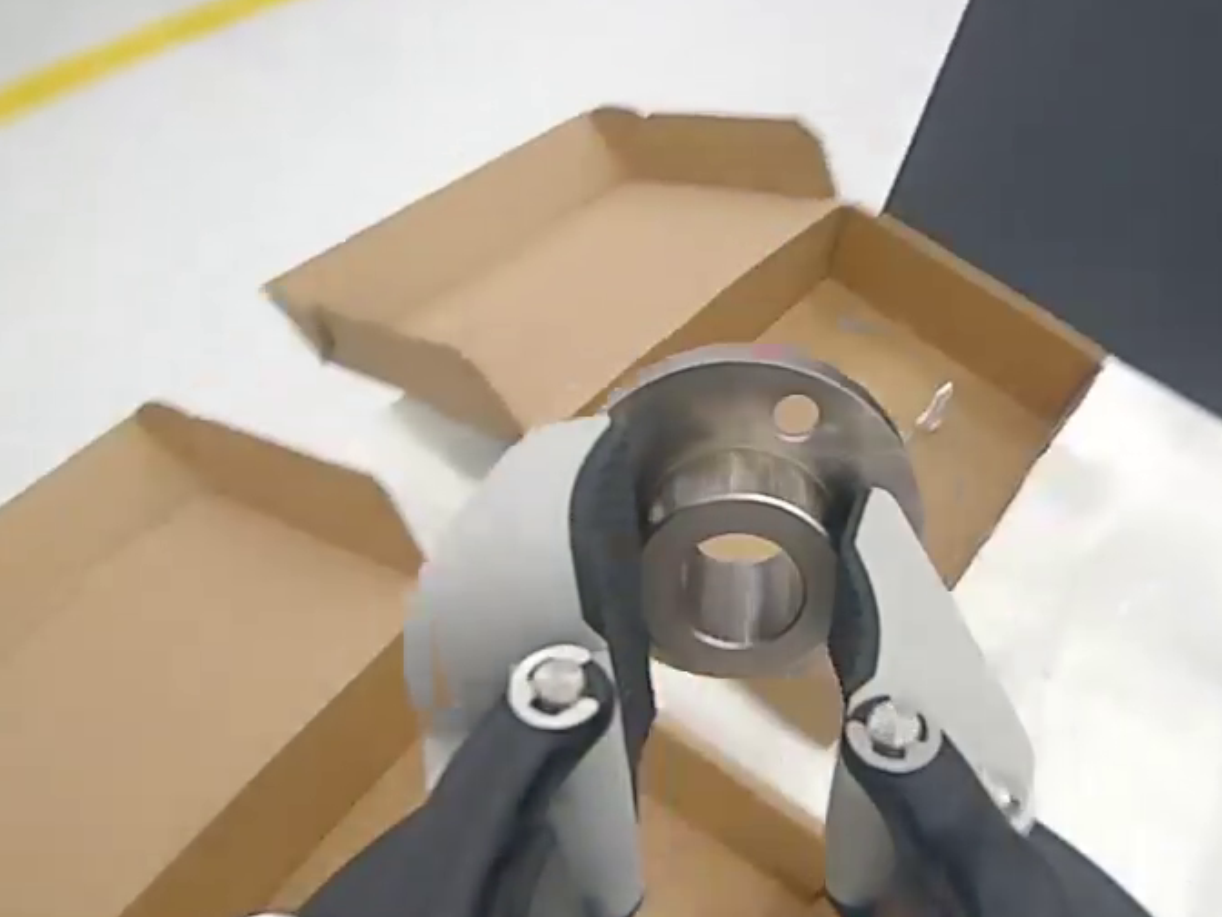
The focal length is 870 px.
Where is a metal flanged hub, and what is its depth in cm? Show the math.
Position in the image: (757, 453)
Edge pixels: (746, 349), (799, 661)
Size in the image = √((799 - 746)² + (661 - 349)²) = 316 px
Physical size ≈ 4.8 cm
Distance from the camera = focal length · physical size / size in the image = 870 · 4.8 / 316 = 13.2 cm
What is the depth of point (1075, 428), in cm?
62.4
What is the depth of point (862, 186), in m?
1.988
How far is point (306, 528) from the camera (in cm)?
44.4
